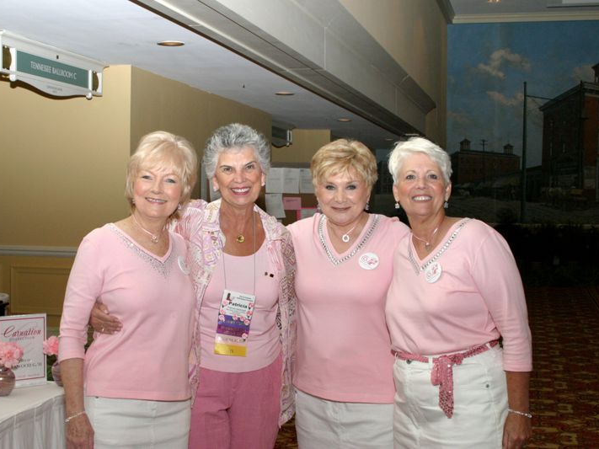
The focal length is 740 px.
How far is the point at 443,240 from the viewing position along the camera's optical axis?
256 cm

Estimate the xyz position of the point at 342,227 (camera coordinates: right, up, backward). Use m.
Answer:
(0.17, -0.01, -2.86)

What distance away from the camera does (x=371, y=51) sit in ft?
24.8

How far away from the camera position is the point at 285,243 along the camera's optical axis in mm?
2925

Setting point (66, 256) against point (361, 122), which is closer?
point (66, 256)

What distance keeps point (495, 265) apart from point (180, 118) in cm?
559

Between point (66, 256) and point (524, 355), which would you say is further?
point (66, 256)

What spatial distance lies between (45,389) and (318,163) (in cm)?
139

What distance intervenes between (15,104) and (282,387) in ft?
17.8

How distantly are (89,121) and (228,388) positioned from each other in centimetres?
478

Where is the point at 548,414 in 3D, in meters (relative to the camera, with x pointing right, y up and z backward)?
(1.96, -1.50, -5.91)

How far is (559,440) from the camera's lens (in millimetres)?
5246

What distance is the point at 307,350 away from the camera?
9.24 ft

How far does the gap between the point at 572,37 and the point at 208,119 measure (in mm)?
11068

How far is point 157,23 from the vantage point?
4.95 metres

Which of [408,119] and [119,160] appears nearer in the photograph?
[119,160]

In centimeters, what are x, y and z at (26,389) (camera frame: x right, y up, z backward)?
(-107, -65, -289)

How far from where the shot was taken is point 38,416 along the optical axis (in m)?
2.70

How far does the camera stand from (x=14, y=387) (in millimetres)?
2890

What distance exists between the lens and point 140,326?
2376mm

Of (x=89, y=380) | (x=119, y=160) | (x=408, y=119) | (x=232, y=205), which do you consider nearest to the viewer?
(x=89, y=380)

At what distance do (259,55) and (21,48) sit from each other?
1.81m

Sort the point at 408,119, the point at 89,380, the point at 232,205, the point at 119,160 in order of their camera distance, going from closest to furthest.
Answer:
the point at 89,380 → the point at 232,205 → the point at 119,160 → the point at 408,119
